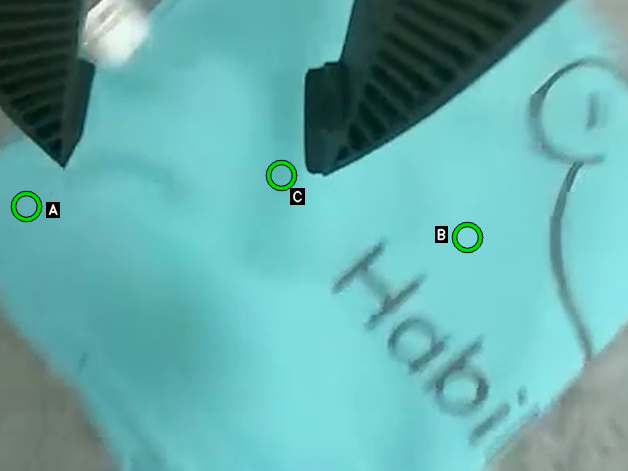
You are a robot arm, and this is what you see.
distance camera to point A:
19 centimetres.
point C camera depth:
19 centimetres.
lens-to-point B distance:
20 centimetres.
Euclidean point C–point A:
7 centimetres.
